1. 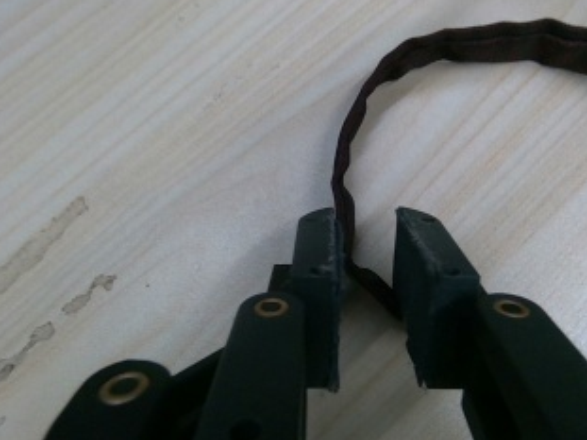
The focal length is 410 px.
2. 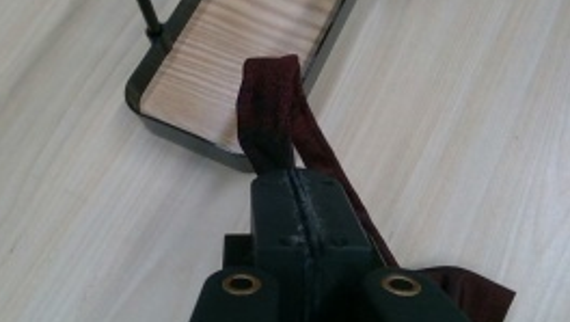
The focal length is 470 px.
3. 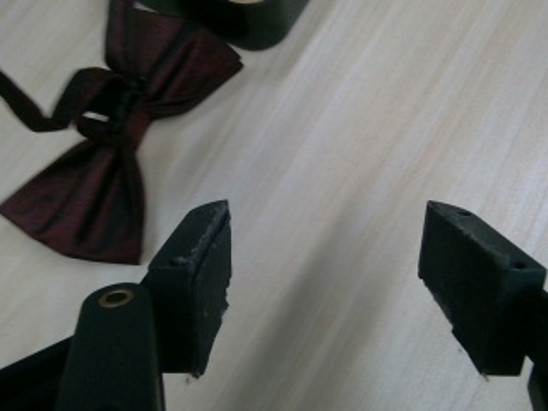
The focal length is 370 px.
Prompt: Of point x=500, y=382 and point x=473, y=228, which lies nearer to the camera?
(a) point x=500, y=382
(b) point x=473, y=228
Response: (b) point x=473, y=228

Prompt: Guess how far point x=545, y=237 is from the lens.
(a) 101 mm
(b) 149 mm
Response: (b) 149 mm

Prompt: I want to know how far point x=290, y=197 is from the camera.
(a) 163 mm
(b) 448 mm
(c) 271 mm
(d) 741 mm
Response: (a) 163 mm

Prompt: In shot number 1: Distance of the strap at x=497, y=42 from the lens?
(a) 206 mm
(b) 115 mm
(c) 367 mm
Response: (b) 115 mm

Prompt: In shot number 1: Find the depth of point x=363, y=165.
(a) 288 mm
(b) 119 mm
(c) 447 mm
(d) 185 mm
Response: (b) 119 mm

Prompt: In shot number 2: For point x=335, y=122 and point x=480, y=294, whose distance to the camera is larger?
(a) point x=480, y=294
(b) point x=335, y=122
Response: (b) point x=335, y=122

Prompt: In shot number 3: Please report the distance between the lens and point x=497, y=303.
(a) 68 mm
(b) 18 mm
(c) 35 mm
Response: (a) 68 mm

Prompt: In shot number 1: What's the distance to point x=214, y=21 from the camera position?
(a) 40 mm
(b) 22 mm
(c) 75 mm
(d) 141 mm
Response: (d) 141 mm

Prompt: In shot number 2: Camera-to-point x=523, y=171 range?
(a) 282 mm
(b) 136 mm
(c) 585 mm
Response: (a) 282 mm

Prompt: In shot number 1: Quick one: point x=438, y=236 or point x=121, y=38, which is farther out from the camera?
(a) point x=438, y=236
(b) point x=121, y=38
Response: (b) point x=121, y=38

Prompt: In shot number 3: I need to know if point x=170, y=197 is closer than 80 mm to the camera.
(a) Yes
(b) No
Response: (b) No

